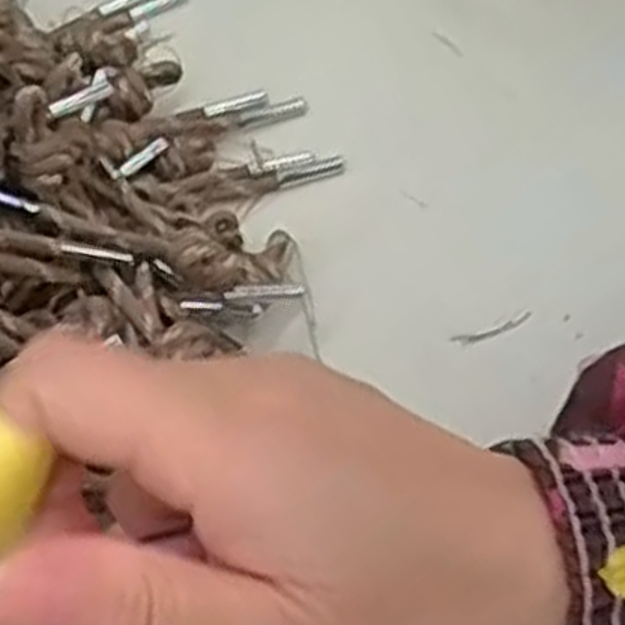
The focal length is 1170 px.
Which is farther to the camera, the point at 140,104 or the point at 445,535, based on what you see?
the point at 140,104

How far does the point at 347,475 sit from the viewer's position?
0.700 feet

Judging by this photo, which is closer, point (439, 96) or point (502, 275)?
point (502, 275)

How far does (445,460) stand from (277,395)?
4.0 cm

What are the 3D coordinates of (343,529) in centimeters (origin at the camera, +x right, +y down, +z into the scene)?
(0.6, 3.9, 20.9)

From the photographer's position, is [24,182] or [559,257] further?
[559,257]

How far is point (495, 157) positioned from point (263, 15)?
0.354ft

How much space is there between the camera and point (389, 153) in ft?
1.351

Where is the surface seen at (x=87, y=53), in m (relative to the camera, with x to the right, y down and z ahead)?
(-0.075, -0.087, 0.397)

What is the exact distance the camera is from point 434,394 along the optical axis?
363mm

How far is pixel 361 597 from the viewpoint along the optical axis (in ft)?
0.686

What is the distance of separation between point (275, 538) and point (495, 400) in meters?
0.163

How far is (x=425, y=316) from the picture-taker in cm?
37.8

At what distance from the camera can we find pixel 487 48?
0.439 m

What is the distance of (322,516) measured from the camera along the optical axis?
8.23 inches

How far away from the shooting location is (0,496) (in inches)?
8.63

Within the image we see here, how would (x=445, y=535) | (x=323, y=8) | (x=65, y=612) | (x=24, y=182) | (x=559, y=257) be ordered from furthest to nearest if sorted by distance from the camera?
(x=323, y=8) > (x=559, y=257) > (x=24, y=182) > (x=445, y=535) > (x=65, y=612)

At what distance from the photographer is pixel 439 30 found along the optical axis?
0.445 metres

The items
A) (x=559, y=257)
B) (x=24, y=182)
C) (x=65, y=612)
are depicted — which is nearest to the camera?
(x=65, y=612)

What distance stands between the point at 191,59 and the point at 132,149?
0.069m

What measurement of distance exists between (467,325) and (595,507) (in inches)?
5.89

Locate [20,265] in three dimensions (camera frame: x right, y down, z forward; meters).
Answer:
(-0.082, -0.013, 0.334)
